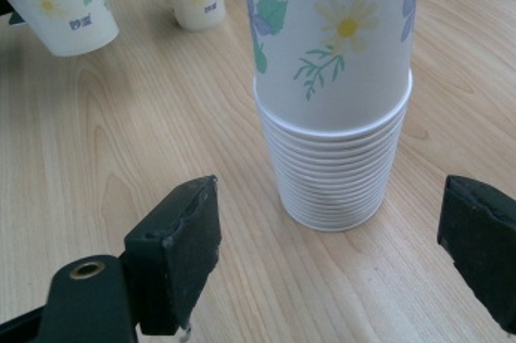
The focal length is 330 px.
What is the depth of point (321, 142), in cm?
13.5
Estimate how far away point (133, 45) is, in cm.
33.7
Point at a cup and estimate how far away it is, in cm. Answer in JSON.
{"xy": [206, 15], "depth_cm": 32.8}
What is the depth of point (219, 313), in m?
0.187
